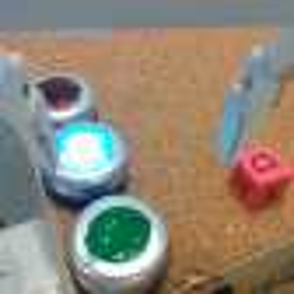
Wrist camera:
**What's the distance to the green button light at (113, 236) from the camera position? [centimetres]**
23.6

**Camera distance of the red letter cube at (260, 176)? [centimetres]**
28.0

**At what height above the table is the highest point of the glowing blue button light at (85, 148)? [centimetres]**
4.6

